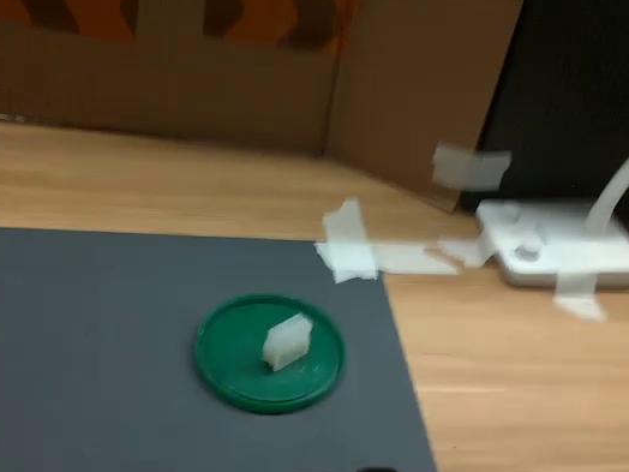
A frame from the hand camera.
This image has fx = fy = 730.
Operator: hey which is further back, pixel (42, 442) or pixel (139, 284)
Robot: Pixel (139, 284) is further away.
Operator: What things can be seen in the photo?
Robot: There is a green lid with a small white block on it, a dark grey mat, a wooden table, cardboard, strips of white tape, a white device with a cable, and a black surface at the back.
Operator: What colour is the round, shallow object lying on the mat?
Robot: The round, shallow object is green.
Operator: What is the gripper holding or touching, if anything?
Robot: Nothing that can be seen.
